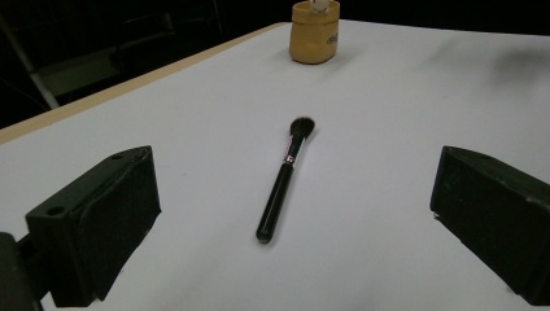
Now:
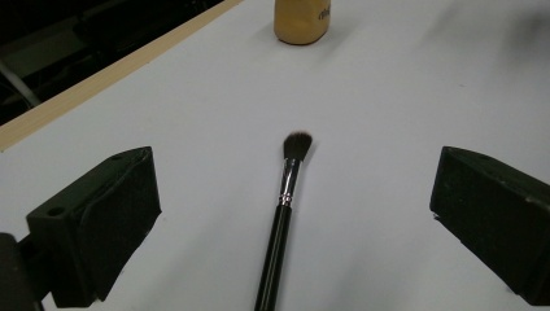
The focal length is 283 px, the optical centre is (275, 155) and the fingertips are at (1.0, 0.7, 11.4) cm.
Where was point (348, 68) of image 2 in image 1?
[351, 81]
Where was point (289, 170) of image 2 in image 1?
[294, 142]
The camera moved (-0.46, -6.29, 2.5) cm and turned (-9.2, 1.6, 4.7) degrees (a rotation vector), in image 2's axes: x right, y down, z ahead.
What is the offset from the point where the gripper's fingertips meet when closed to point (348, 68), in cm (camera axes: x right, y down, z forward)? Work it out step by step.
Match in image 1: (351, 81)
Lens distortion: small
With the camera's turn undone = (351, 81) rotated by (9.2, -1.6, -4.7) degrees = (338, 24)
Shift in y = 24 - 68 = -44 px
Pixels from centre = 24 - 155 = -131 px
Depth = (focal length * move down - pixels from centre * move ahead) / shift = (283 * (-6.29) - (-131) * 2.5) / (-44) = (-1780.07 - (-327.5)) / (-44) = -1452.57 / (-44) = 33.0 cm
Right of the camera: about 8.6 cm
Down from the camera: about -10.3 cm
From the fingertips = (right, down, depth) - fingertips = (8.6, -10.3, 33.0) - (1.0, 0.7, 11.4) = (7.6, -11.0, 21.6) cm
Between the fingers? no
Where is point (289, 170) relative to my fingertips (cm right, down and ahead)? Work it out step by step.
Match in image 1: (294, 142)
Lens distortion: small
With the camera's turn undone = (294, 142) rotated by (9.2, -1.6, -4.7) degrees = (283, 95)
Shift in y = 95 - 170 = -75 px
Pixels from centre = 95 - 155 = -60 px
Depth = (focal length * move down - pixels from centre * move ahead) / shift = (283 * (-6.29) - (-60) * 2.5) / (-75) = (-1780.07 - (-150)) / (-75) = -1630.07 / (-75) = 21.7 cm
Right of the camera = (x - centre x) * depth / focal length = (289 - 275) * 21.7 / 283 = 1.1 cm
Down from the camera = (y - centre y) * depth / focal length = (170 - 155) * 21.7 / 283 = 1.2 cm
From the fingertips = (right, down, depth) - fingertips = (1.1, 1.2, 21.7) - (1.0, 0.7, 11.4) = (0.1, 0.5, 10.3) cm
Between the fingers? no
